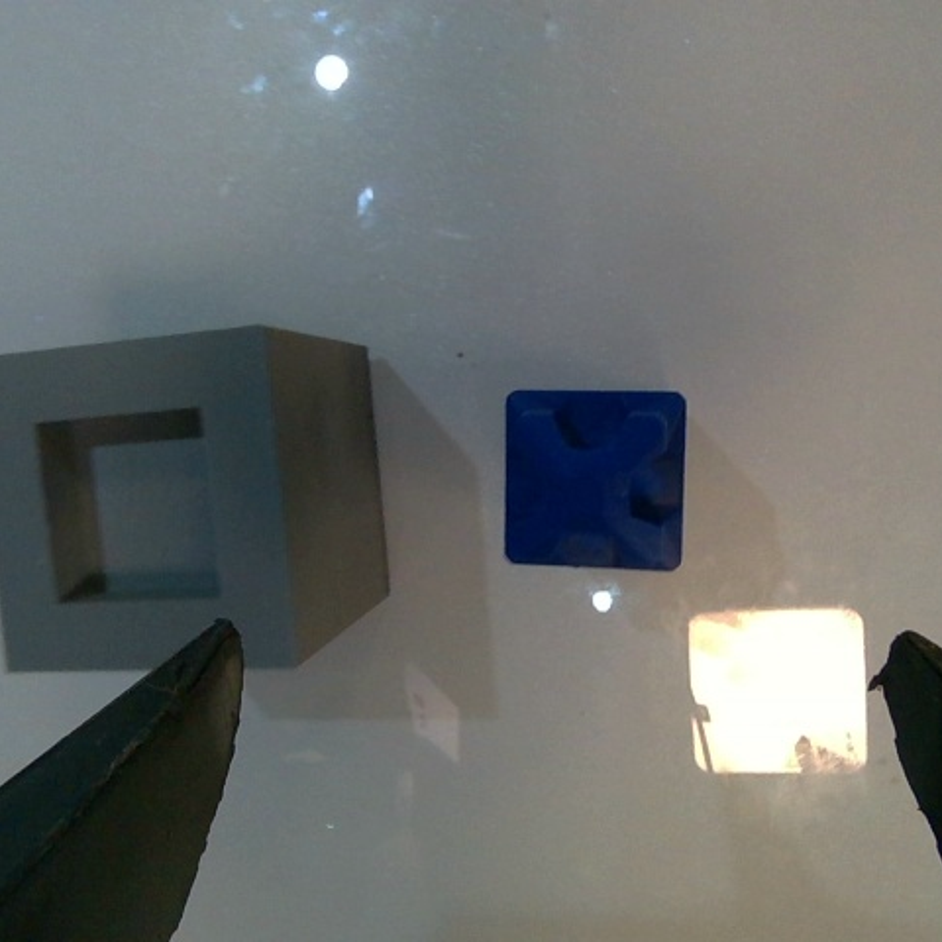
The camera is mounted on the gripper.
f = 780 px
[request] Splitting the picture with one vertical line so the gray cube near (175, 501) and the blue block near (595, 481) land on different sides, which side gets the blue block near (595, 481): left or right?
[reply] Right.
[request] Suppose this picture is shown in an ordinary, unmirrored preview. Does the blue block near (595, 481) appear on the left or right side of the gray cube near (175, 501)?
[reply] Right.
